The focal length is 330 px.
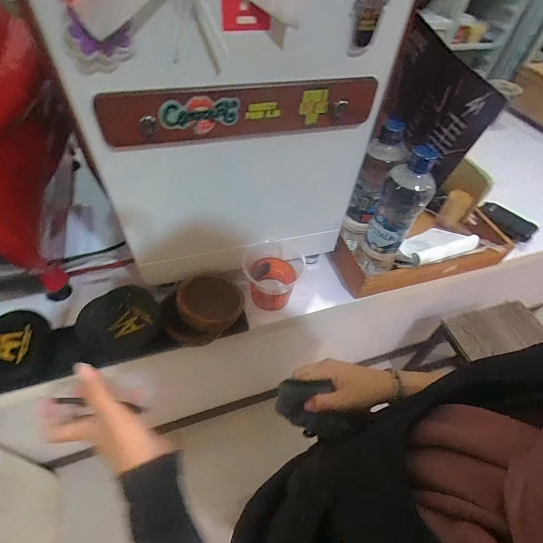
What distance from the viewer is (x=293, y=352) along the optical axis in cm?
133.2

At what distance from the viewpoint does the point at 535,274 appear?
4.775 feet

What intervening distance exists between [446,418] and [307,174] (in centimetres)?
33.1

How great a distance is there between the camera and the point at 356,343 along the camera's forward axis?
139.9cm

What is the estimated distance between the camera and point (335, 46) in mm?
310

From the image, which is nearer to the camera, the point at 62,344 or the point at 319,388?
the point at 319,388

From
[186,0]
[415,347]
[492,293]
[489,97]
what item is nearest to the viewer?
[186,0]

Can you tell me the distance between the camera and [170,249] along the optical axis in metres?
0.46

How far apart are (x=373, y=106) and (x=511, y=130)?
0.75 meters

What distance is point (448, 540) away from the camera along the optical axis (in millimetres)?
145

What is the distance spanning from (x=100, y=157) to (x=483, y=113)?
417 millimetres

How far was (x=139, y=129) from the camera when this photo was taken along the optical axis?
31.3 centimetres

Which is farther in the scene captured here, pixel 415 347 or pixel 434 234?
pixel 415 347

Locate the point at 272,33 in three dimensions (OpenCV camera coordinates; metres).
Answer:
(0.001, -0.213, 0.293)

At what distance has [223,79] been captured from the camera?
0.31m

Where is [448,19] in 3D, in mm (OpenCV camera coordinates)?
(728, -1040, 1350)

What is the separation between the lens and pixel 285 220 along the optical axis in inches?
19.48

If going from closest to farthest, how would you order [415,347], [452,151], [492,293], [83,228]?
[452,151] < [83,228] < [415,347] < [492,293]

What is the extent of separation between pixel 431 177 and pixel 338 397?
29.8 cm

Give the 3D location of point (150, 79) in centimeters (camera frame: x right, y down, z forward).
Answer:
(-10.8, -17.1, 29.3)

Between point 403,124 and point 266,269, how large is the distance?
0.933ft

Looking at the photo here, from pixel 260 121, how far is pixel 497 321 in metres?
1.02

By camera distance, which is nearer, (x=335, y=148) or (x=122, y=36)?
(x=122, y=36)
